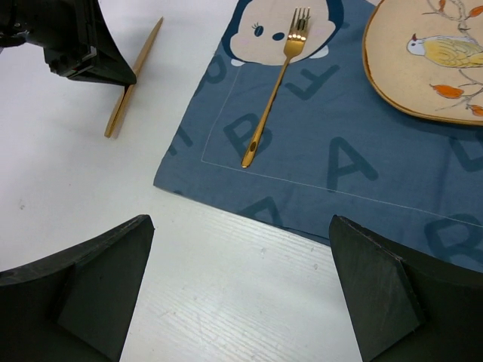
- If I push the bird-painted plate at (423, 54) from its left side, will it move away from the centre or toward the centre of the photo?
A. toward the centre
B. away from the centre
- B
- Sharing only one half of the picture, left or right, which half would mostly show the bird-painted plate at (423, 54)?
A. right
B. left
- A
